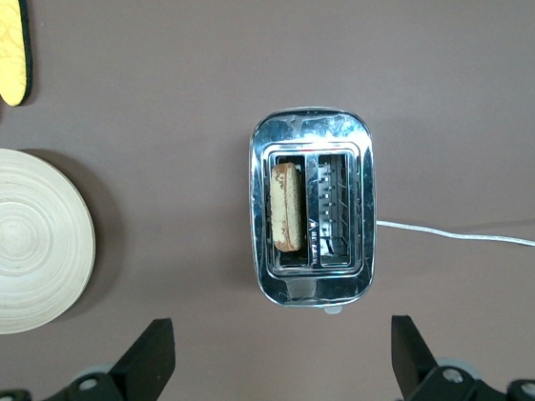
Depth-wise, along the approach, the toast at (287, 210) lies in front of the fingers by 0.284 metres.
The fingertips would come level with the toaster at (311, 135) after a forward move of 0.290 metres.
The toaster at (311, 135) lies to the gripper's right.
